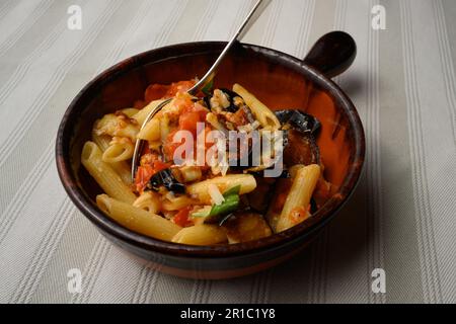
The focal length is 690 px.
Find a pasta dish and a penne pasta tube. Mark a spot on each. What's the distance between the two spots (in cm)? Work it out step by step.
Pasta dish: pixel (207, 165), depth ~ 38.0 cm
Penne pasta tube: pixel (138, 219), depth ~ 36.1 cm
Gap across the image ~ 4.5 cm
Depth gap = 38.0 - 36.1 = 1.9 cm
Straight-line distance = sqrt(gap across the image**2 + depth gap**2) = sqrt(4.5**2 + 1.9**2) = 4.9 cm
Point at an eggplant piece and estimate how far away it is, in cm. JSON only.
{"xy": [300, 137], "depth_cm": 40.6}
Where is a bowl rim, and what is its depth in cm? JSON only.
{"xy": [226, 248], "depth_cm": 32.2}
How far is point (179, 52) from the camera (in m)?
0.42
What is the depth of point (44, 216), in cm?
40.9
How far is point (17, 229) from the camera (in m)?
0.40
